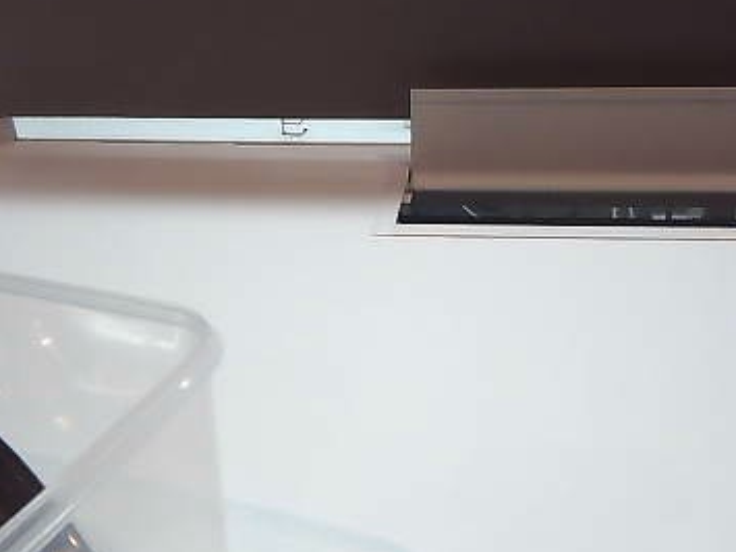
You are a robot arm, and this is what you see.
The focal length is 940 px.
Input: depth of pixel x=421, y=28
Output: 60.7 cm.
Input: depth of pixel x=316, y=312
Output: 47.0 cm.
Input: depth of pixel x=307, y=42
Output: 62.6 cm.
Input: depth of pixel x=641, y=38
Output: 58.6 cm.
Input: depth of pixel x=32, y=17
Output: 65.0 cm.
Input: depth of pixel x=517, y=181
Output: 60.5 cm.
